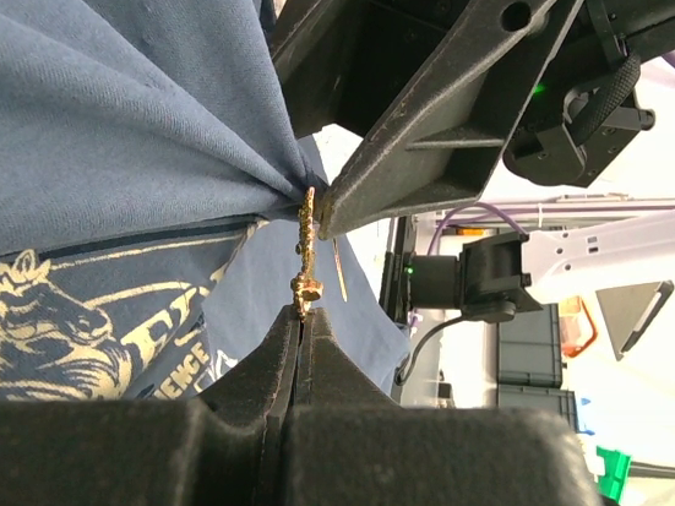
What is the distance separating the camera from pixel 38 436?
0.032 meters

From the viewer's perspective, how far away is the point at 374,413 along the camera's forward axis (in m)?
0.034

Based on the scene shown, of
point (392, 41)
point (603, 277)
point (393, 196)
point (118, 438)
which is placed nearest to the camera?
point (118, 438)

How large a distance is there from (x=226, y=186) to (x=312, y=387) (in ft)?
0.226

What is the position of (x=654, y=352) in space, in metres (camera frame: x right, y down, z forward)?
(1.269, 0.397, 1.929)

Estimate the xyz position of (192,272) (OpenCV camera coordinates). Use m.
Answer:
(-0.051, 0.007, 0.167)

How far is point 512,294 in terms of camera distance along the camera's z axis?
486 millimetres

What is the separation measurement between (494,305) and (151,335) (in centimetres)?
41.5

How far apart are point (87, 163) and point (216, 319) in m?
0.090

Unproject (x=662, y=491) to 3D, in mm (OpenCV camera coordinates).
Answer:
(1150, 847, 1709)

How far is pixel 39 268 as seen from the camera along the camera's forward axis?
0.112 meters

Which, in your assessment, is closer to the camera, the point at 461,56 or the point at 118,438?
the point at 118,438

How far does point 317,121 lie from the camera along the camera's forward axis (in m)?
0.189

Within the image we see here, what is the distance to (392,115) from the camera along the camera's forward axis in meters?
0.130

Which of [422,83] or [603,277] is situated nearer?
[422,83]

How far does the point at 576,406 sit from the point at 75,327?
6.886 feet

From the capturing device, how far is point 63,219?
0.354 feet

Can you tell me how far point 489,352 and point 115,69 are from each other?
2.078 metres

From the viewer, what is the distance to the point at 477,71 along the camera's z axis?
131mm

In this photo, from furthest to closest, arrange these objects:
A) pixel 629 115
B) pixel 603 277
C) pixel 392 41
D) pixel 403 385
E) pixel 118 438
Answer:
pixel 403 385 > pixel 603 277 > pixel 629 115 > pixel 392 41 > pixel 118 438

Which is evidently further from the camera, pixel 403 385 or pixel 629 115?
pixel 403 385

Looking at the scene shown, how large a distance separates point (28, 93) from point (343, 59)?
112mm

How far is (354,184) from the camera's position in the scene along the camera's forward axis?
0.410 feet
